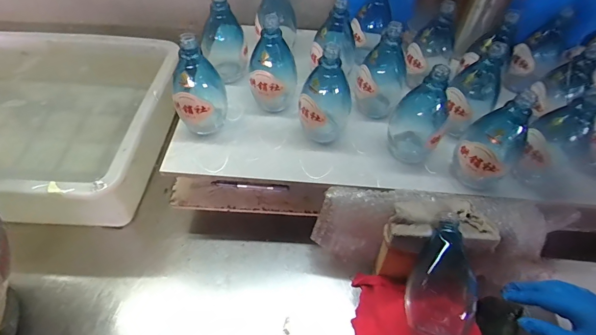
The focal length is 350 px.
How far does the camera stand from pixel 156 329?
460 mm

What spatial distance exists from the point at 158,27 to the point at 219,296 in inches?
22.66

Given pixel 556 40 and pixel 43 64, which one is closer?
pixel 556 40

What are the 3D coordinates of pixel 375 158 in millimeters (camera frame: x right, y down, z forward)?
(117, -13, 527)

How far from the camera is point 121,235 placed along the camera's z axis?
0.57 metres

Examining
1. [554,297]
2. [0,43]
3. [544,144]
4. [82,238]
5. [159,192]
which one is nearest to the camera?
[554,297]

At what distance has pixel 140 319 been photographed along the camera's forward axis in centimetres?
47.1

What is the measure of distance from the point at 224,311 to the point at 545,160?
490 mm

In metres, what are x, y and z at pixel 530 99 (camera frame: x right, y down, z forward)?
(0.270, -0.079, 0.402)

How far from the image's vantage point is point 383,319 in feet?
1.52

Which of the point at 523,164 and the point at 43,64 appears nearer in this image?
the point at 523,164

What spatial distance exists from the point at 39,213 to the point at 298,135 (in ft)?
1.49

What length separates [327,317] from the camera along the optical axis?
485 mm

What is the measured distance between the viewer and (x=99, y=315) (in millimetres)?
472

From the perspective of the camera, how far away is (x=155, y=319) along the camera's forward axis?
0.47 metres

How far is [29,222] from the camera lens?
0.57 meters

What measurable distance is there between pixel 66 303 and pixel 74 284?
0.091 ft

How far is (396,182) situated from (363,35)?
27.5 centimetres

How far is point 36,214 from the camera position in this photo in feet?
1.91

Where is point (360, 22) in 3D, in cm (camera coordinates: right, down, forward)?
(10.9, -25.4, 60.6)

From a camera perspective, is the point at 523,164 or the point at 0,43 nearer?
the point at 523,164

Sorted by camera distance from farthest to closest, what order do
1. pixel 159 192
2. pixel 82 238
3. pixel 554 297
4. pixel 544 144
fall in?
pixel 159 192
pixel 82 238
pixel 544 144
pixel 554 297

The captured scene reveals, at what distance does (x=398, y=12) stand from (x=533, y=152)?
36.2 cm
